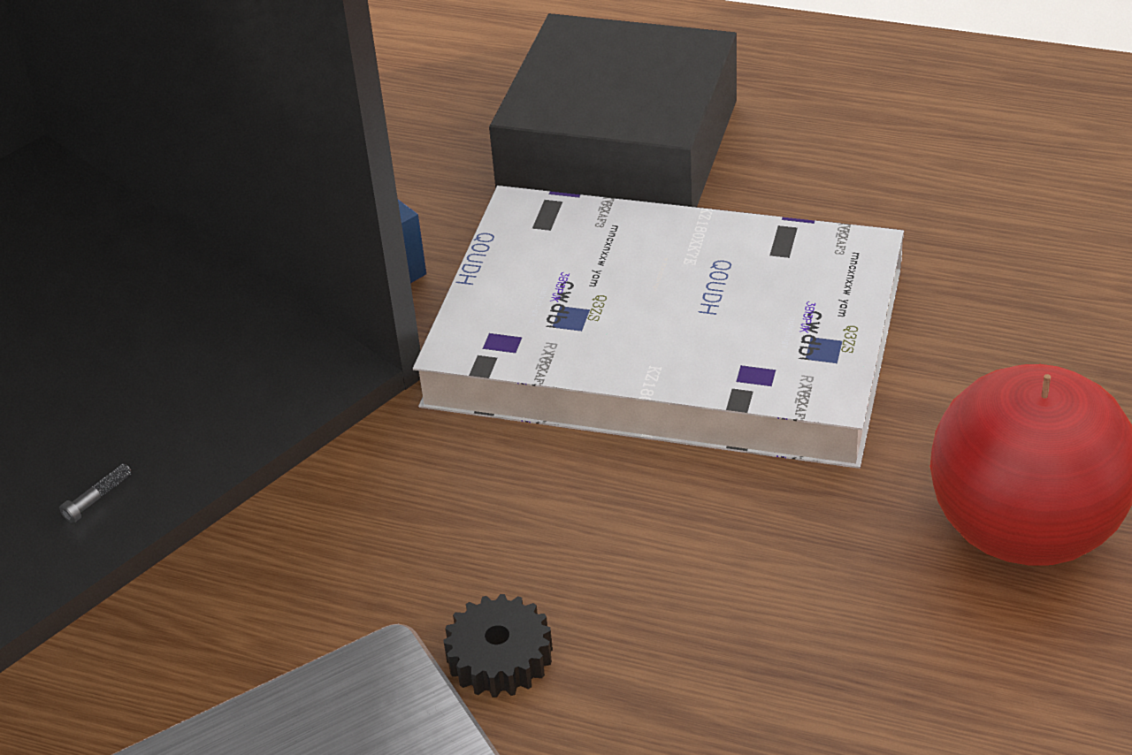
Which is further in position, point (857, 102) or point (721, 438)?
point (857, 102)

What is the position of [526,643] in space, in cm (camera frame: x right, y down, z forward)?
(-1.5, 10.2, 73.3)

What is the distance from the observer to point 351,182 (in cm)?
79.4

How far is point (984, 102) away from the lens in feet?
3.269

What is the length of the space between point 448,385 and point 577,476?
0.241ft

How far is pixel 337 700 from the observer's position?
718 mm

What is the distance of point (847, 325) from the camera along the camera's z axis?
2.752 ft

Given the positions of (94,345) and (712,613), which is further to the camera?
(94,345)

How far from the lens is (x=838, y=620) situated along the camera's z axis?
0.748m

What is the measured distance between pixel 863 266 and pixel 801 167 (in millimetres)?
113

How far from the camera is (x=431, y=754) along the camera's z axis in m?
0.698

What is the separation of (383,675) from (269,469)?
0.430 feet

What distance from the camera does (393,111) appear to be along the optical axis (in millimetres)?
1023

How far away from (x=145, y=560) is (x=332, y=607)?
8.3 cm

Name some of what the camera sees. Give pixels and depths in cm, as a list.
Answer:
- gear [498,645]: 73.3 cm
- book [668,324]: 84.6 cm

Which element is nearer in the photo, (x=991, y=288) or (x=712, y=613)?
(x=712, y=613)

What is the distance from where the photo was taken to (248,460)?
817 millimetres

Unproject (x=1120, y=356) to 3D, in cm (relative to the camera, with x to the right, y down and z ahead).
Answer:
(24.7, -0.9, 84.8)
